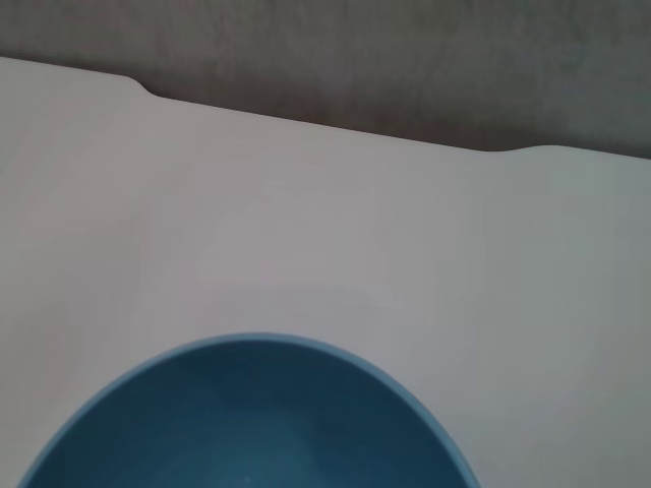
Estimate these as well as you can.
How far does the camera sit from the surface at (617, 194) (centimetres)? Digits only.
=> 44.2
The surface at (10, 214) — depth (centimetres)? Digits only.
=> 46.5
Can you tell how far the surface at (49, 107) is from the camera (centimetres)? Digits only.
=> 58.6
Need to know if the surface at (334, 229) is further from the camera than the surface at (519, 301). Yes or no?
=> yes
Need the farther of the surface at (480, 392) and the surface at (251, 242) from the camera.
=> surface at (251, 242)
